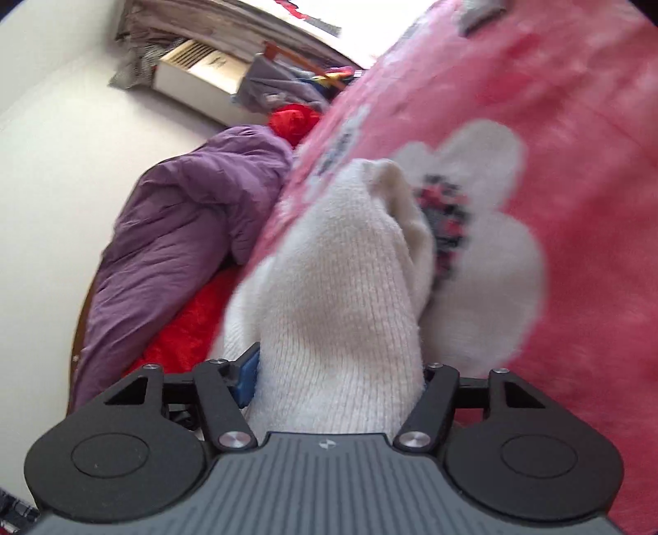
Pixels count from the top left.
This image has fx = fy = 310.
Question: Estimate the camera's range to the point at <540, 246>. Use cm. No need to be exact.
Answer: ~11 centimetres

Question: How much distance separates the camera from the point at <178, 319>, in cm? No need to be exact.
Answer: ~73 centimetres

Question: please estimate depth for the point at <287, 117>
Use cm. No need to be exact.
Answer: ~104 centimetres

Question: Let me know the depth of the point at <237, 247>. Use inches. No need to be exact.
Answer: ~32 inches

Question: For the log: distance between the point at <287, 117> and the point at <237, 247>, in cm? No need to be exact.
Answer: ~58 centimetres

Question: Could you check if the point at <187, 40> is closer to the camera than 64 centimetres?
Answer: No

